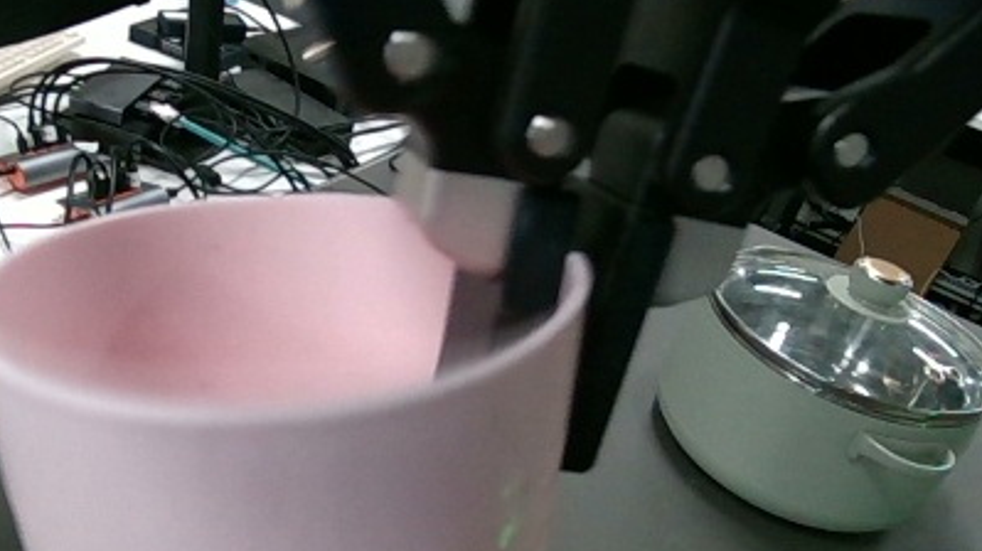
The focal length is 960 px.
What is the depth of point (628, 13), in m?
0.11
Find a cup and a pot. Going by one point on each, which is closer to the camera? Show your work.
Cup: pixel (294, 485), depth: about 9.1 cm
Pot: pixel (835, 399), depth: about 69.1 cm
Comparison: 9.1 < 69.1
Answer: cup
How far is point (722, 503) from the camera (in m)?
0.78
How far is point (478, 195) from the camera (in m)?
0.12
